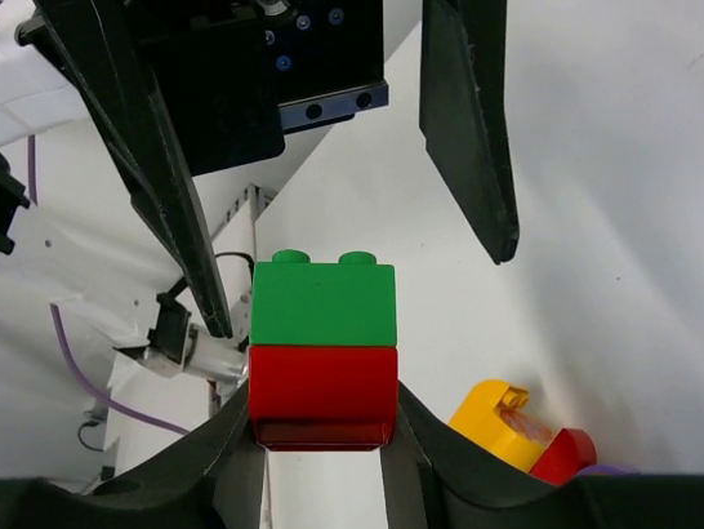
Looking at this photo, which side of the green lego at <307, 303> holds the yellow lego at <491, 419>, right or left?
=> Right
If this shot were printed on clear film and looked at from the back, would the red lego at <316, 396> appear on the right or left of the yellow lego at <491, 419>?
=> Right
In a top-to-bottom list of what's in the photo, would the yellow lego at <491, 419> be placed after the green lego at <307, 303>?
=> Yes
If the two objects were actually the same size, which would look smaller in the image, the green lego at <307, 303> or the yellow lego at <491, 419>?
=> The yellow lego
